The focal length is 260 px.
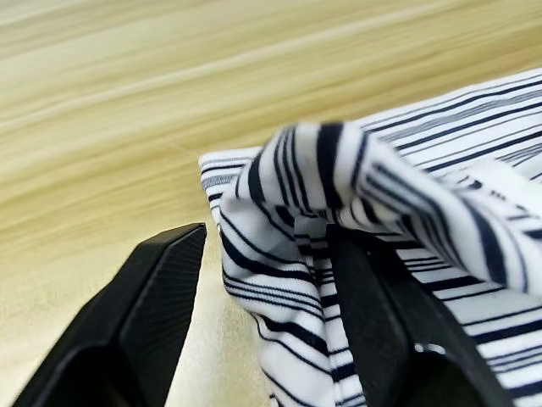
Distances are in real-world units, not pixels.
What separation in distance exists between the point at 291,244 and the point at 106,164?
136 mm

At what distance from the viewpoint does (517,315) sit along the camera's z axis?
0.096 meters

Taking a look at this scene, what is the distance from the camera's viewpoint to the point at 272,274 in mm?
100

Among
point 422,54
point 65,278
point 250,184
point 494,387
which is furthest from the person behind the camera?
point 422,54

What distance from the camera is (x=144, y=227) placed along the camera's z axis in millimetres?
136

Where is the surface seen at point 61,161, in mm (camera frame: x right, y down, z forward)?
(-139, -37, 167)

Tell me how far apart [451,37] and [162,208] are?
258 millimetres

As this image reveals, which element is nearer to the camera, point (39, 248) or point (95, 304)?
point (95, 304)

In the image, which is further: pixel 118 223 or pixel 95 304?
pixel 118 223

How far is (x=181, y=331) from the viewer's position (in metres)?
0.077

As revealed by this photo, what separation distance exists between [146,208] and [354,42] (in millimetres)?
210

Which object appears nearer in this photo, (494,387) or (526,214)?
(494,387)

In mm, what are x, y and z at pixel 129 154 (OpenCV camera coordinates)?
(-93, -40, 165)

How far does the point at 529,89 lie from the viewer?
0.163 metres

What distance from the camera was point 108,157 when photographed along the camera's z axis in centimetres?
16.6

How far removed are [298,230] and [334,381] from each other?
5.4cm

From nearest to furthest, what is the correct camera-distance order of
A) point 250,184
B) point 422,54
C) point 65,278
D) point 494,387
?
1. point 494,387
2. point 250,184
3. point 65,278
4. point 422,54

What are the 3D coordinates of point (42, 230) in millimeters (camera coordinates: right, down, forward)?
(-127, 7, 140)

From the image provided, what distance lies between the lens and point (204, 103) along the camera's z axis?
18.7cm

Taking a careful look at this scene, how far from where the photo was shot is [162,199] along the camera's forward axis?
5.70 inches

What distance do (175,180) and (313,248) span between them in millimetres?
95

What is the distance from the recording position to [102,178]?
0.157 metres

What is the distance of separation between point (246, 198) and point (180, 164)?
85 millimetres
